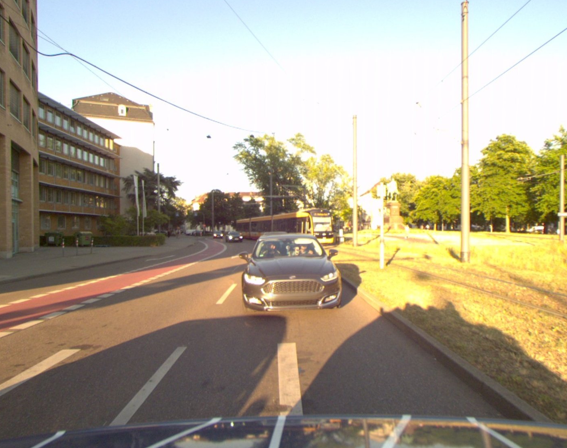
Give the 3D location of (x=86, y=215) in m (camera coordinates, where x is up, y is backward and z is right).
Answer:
(1.20, -49.87, -26.58)

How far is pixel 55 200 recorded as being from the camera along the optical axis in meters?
43.3

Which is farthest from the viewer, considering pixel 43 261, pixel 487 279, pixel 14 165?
pixel 14 165

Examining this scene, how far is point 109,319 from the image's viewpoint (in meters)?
7.30

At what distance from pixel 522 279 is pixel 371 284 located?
516 cm

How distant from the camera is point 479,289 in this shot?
32.9ft

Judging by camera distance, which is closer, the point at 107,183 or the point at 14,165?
the point at 14,165

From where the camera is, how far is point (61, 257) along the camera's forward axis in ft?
72.1

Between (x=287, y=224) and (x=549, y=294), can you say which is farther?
(x=287, y=224)

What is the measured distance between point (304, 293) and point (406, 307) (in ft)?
7.62

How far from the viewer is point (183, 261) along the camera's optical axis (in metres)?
21.1

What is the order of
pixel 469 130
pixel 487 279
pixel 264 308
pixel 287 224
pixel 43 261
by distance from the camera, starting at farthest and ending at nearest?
1. pixel 287 224
2. pixel 43 261
3. pixel 469 130
4. pixel 487 279
5. pixel 264 308

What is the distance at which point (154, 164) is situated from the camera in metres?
64.3

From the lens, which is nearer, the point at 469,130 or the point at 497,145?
the point at 469,130

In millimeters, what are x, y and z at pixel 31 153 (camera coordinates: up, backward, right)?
(4883, -25761, -17538)

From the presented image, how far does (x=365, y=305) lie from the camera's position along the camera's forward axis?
7603 millimetres

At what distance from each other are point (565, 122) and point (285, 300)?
61.5 meters

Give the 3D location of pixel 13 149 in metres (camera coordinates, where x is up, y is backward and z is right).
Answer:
(4.82, -24.07, -17.53)

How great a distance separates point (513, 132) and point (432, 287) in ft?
199

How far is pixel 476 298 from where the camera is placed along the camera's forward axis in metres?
8.61

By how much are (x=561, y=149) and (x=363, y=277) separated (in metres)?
52.1

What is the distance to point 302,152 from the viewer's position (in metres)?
68.4

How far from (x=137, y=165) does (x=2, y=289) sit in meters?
54.9
